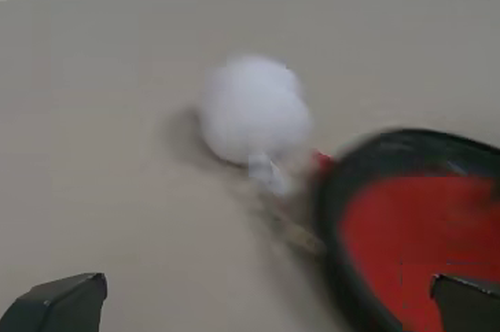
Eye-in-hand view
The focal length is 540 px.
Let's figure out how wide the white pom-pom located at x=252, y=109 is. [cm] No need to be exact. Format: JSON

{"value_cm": 5}

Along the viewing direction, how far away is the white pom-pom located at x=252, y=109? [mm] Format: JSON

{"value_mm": 265}

